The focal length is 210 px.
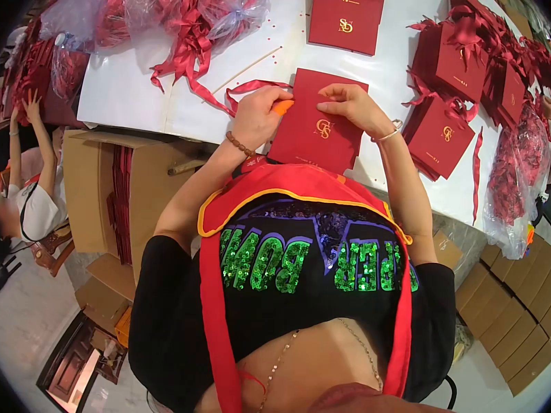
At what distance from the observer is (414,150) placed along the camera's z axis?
356 millimetres

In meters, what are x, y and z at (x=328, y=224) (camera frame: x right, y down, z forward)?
(0.047, 0.016, 0.182)

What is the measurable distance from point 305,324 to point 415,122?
1.403ft

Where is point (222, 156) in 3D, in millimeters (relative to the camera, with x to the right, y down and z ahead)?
(-75, -71, 288)

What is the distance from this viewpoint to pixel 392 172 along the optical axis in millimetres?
288

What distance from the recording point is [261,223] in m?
0.178

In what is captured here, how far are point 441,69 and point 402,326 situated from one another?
1.451 feet

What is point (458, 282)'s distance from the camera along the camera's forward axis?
65.43 inches

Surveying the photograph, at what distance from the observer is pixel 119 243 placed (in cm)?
74.8

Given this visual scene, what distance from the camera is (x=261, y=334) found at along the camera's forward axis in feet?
0.454

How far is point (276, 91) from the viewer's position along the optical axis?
0.266 m

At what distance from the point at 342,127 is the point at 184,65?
0.338 meters

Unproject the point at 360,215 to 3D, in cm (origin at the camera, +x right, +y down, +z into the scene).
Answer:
(8.1, 0.8, 19.2)

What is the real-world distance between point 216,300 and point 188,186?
199 millimetres

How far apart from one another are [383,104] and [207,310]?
18.26 inches

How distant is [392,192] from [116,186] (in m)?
0.924

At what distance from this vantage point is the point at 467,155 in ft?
1.251

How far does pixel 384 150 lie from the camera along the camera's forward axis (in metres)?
0.280
